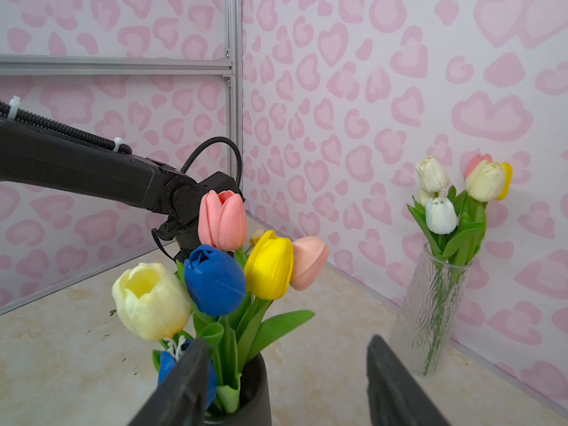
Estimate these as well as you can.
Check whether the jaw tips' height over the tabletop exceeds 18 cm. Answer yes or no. yes
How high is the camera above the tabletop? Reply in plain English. The lens's height over the tabletop is 43.2 cm.
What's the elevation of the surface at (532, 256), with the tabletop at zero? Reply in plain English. The surface at (532, 256) is 19.0 cm above the tabletop.
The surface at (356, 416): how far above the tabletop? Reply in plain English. Relative to the tabletop, the height of the surface at (356, 416) is 0.0 cm.
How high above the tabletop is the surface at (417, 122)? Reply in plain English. The surface at (417, 122) is 33.8 cm above the tabletop.
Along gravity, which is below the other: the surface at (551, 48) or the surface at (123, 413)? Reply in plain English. Of the surface at (551, 48) and the surface at (123, 413), the surface at (123, 413) is lower.
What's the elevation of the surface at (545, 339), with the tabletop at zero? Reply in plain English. The surface at (545, 339) is 7.4 cm above the tabletop.
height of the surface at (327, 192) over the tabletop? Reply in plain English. Relative to the tabletop, the height of the surface at (327, 192) is 15.2 cm.
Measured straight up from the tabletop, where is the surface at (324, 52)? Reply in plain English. Measured up from the tabletop, the surface at (324, 52) is at 43.4 cm.
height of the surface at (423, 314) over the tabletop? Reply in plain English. The surface at (423, 314) is 10.4 cm above the tabletop.
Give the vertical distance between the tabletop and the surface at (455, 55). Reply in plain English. The surface at (455, 55) is 44.2 cm above the tabletop.
